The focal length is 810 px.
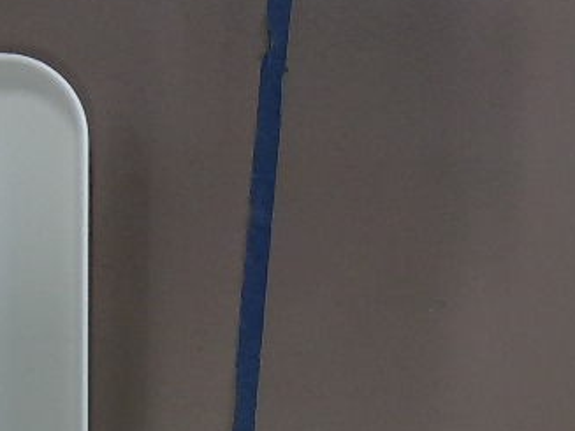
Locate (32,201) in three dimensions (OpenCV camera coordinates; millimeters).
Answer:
(-106, -6, 334)

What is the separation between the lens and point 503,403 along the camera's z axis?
1.124 ft

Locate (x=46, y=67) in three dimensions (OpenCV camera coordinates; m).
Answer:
(-0.099, -0.061, 0.335)

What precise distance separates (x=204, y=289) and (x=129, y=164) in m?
0.061

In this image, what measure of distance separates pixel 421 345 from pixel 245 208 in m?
0.094

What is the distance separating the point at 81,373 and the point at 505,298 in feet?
0.592

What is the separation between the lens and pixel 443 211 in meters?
0.347

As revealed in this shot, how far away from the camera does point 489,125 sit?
0.350 metres

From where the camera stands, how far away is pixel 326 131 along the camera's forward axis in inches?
13.62

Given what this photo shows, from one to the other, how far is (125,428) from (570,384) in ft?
0.616

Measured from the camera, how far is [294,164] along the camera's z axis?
1.129ft

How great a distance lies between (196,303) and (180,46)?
10.8 cm

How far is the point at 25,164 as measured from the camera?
0.335 meters

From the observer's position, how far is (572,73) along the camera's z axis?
0.354 meters

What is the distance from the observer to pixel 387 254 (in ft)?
1.129

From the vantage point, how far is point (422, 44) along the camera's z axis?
0.351m

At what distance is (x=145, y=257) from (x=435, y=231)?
0.122 m

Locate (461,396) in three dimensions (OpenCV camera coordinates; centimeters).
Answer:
(7.3, 7.6, 34.2)
